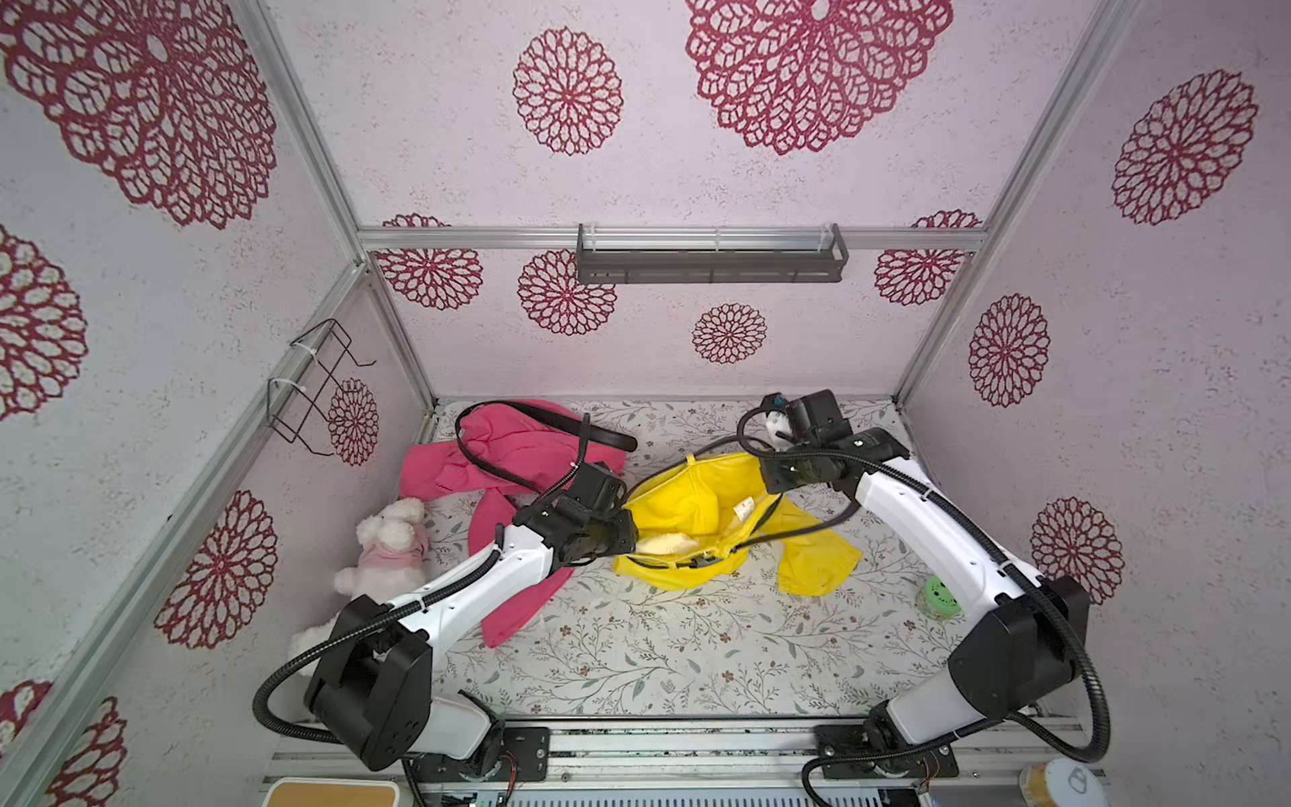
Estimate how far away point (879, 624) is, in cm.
88.8
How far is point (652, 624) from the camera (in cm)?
88.6
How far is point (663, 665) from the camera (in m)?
0.842
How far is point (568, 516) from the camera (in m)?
0.658
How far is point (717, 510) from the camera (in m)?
0.921
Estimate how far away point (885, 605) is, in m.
0.912
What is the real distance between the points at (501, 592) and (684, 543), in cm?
36.5
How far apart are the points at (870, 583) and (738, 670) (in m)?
0.305
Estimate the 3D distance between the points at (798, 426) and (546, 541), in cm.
35.2
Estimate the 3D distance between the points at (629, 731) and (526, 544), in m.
0.416
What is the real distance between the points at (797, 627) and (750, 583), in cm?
10.8
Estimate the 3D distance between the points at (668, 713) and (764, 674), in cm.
17.3
